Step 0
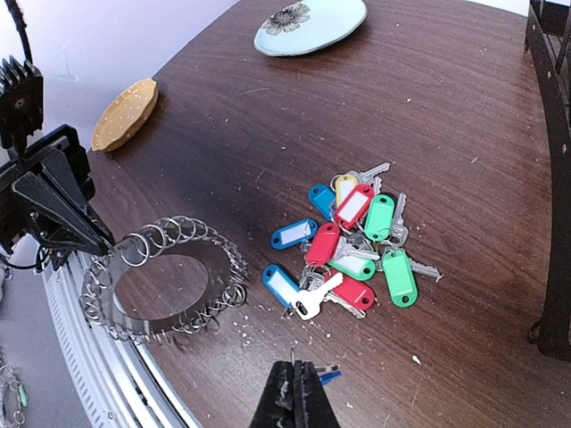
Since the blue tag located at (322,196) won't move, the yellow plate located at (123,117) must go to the right in the image to meet it.
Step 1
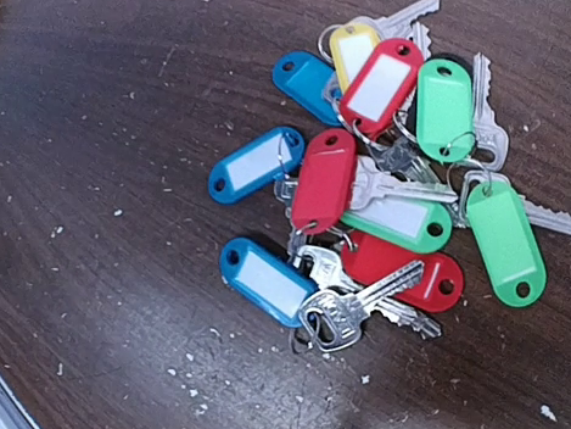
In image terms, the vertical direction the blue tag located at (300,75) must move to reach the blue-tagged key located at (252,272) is down.
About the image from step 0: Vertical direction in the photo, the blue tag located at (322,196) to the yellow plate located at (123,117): up.
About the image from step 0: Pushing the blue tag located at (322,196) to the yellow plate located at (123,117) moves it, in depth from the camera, farther
